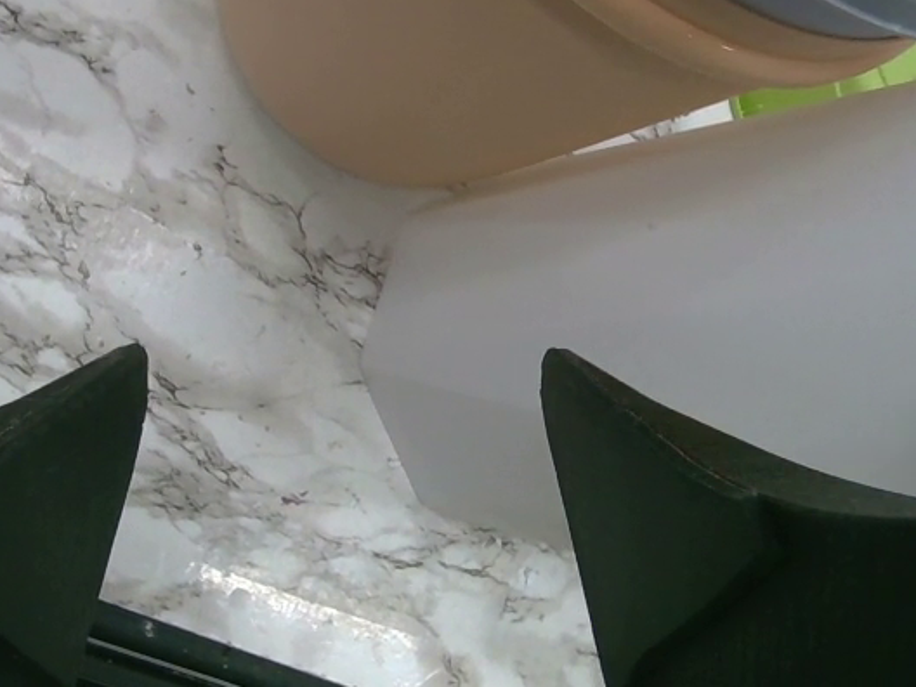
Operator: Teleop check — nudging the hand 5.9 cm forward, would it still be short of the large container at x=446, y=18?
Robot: Yes.
